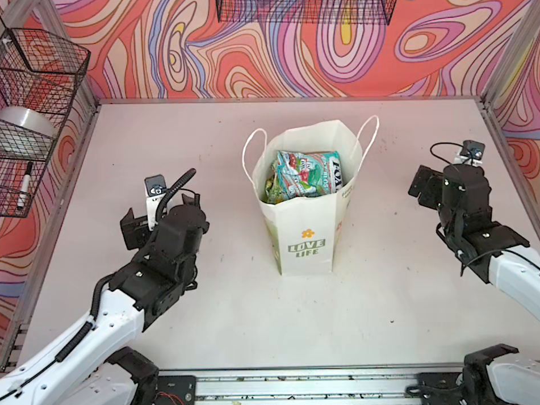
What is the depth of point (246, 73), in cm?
121.8
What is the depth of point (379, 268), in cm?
90.9
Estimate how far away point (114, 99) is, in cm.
127.2
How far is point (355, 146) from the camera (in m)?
0.812
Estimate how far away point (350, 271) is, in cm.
90.8
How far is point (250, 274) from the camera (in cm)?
91.0
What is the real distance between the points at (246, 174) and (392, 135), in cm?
58.8
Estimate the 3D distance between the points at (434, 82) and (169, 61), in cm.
78.4
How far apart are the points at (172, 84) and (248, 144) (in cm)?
62.9
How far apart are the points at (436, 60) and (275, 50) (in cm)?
45.7
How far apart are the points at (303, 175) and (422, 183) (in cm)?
22.6
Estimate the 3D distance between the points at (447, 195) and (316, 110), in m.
0.640
